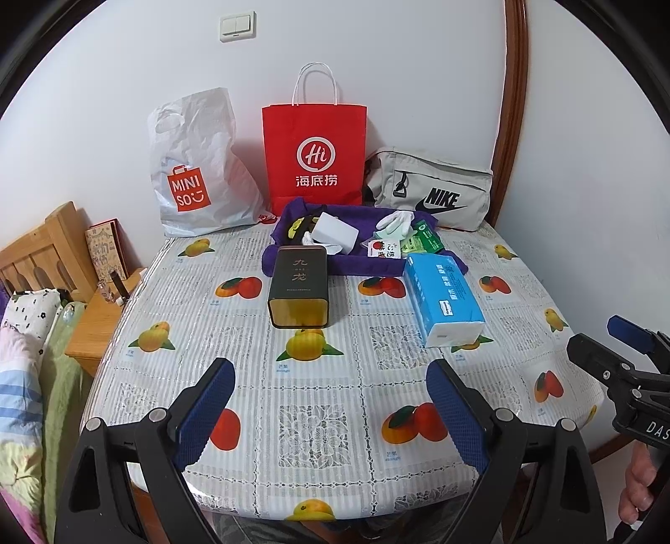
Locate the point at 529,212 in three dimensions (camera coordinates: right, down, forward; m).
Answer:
(0.622, -0.246, 0.598)

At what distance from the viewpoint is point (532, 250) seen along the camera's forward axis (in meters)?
0.61

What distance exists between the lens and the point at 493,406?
0.27 meters

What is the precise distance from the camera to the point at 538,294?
441 millimetres

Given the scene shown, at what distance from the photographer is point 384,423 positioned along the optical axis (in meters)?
0.27

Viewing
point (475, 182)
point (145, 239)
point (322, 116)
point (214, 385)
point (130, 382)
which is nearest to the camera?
point (214, 385)

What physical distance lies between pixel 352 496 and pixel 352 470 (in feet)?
0.10

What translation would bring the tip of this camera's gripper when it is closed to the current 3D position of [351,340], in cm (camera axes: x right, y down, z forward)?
(2.9, 3.5, 22.7)

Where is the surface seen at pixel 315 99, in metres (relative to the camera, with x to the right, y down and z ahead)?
(-0.040, -0.486, 0.520)

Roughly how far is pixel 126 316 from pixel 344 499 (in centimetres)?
45.1

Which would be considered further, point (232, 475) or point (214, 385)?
point (232, 475)

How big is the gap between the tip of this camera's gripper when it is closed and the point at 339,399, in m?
0.19

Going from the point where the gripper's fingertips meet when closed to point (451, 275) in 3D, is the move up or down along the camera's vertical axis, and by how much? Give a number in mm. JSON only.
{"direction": "up", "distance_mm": 60}

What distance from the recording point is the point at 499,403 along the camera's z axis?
27.2 cm

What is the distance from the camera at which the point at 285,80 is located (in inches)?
18.56

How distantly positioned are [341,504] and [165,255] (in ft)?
1.86

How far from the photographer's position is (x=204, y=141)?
15.41 inches

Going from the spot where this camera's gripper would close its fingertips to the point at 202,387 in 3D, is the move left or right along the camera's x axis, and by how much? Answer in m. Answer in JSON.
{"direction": "left", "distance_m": 0.048}

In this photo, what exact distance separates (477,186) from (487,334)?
419 millimetres

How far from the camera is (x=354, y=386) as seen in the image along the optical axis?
303mm

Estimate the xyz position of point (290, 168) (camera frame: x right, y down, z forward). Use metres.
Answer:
(-0.092, -0.280, 0.536)

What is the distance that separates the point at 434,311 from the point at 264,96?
0.62 meters

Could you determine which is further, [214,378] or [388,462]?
[388,462]

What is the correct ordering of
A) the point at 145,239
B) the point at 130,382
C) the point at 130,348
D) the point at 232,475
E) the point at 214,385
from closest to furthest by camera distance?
1. the point at 214,385
2. the point at 232,475
3. the point at 130,382
4. the point at 130,348
5. the point at 145,239

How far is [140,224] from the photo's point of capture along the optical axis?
65.3 cm

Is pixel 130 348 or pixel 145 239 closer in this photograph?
pixel 130 348

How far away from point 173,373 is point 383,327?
31.4cm
